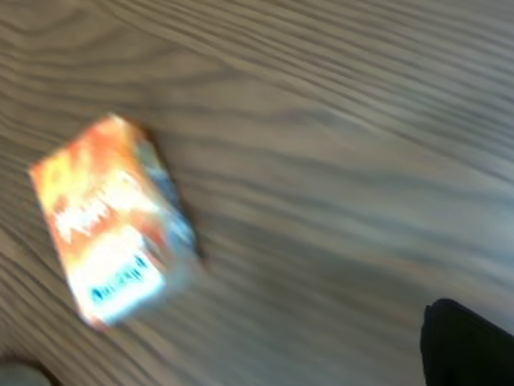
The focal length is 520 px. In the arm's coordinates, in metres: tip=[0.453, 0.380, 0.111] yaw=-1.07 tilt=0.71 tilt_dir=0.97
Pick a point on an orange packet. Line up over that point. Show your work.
Orange packet: at (124, 238)
Going straight down, the gripper lands at: (321, 278)
Gap right in the image ≈ -0.072 m
Gap up in the image ≈ 0.016 m
Image right, in the arm's axes = (cos(yaw), sin(yaw)) = (cos(-1.07), sin(-1.07)) = (0.480, -0.877)
Image up, in the arm's axes = (-sin(yaw), cos(yaw)) = (0.877, 0.480)
Move = gap right × image right + gap up × image up = -0.072 × (0.480, -0.877) + 0.016 × (0.877, 0.480) = (-0.021, 0.071) m
Goal = tip + move = (0.453, 0.380) + (-0.021, 0.071) = (0.432, 0.451) m
Length of the move = √((-0.021)² + 0.071²) = 0.074 m
Already lined up (within 0.02 m)? 0.074 ≥ 0.02, so no
